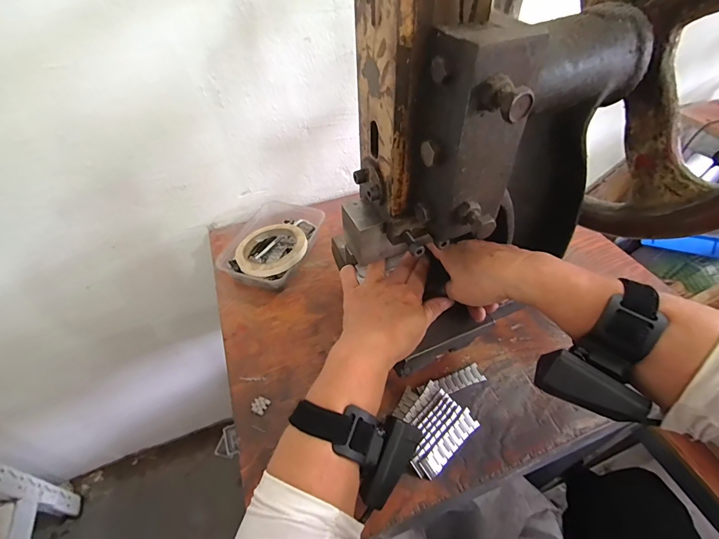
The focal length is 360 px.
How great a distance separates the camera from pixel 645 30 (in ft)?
0.943

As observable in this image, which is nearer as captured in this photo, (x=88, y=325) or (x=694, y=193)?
(x=694, y=193)

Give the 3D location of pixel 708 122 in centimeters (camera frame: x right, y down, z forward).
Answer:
(82.1, -34.6, 84.4)

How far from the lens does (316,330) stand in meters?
0.480

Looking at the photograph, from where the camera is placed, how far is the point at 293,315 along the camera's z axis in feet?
1.611

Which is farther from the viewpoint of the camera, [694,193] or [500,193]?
[694,193]

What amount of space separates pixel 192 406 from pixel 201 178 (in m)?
0.718

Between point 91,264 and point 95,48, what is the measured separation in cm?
33.8

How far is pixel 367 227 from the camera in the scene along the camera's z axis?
0.331 m

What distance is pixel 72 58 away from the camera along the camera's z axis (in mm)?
420

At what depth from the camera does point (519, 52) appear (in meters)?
0.201

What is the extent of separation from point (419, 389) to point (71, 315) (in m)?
0.664

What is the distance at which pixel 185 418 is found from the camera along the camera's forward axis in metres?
1.012

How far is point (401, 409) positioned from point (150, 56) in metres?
0.523

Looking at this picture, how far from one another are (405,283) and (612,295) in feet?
0.572

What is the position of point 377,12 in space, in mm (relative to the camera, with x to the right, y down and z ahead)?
(11, -162, 226)

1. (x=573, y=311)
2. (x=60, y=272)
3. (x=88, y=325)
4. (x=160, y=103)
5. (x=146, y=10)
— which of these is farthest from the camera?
(x=88, y=325)

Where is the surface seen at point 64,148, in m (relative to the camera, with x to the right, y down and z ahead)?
(-0.392, -0.161, 0.477)

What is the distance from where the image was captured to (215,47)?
0.468m

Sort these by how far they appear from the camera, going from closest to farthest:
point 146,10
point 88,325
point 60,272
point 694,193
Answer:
1. point 694,193
2. point 146,10
3. point 60,272
4. point 88,325

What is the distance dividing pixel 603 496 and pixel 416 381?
725mm

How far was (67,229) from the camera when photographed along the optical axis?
549mm

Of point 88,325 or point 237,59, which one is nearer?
point 237,59
